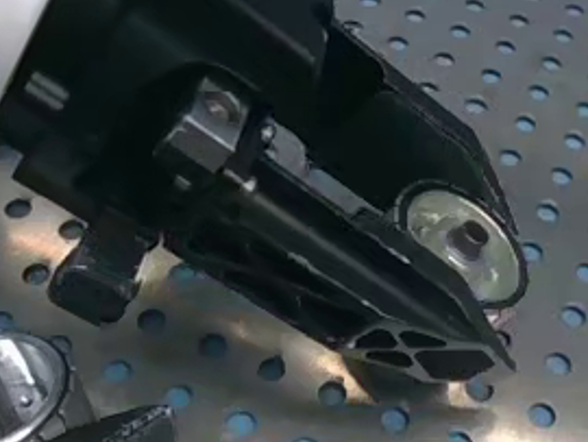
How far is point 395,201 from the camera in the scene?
0.20 meters

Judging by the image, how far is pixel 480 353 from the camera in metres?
0.17

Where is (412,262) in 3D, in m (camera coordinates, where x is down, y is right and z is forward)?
(0.008, 0.023, 0.164)

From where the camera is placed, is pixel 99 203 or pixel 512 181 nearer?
pixel 99 203

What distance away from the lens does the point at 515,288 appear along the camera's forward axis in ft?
0.63

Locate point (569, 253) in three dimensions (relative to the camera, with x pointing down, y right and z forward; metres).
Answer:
(0.009, 0.073, 0.224)

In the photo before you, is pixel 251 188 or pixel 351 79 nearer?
pixel 251 188

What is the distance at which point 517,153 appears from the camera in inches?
9.78

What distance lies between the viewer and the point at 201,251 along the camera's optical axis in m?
0.16

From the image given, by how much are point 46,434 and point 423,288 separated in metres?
0.08

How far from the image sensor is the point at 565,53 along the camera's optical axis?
283 mm

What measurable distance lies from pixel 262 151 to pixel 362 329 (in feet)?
0.14

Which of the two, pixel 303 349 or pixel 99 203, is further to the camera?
pixel 303 349

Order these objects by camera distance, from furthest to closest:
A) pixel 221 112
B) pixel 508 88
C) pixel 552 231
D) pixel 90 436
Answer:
pixel 508 88 > pixel 552 231 > pixel 221 112 > pixel 90 436

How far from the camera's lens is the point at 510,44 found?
284mm

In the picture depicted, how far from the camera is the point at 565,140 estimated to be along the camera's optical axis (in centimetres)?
25.4

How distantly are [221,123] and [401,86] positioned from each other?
0.219 feet

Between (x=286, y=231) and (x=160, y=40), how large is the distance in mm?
38

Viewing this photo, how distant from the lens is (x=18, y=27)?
12.6 cm

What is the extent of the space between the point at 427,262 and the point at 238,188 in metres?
0.04

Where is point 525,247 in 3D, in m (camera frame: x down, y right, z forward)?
(0.007, 0.062, 0.227)

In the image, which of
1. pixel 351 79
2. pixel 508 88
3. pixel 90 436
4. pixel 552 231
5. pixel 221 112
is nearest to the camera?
pixel 90 436

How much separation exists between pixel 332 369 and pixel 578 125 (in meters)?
0.12
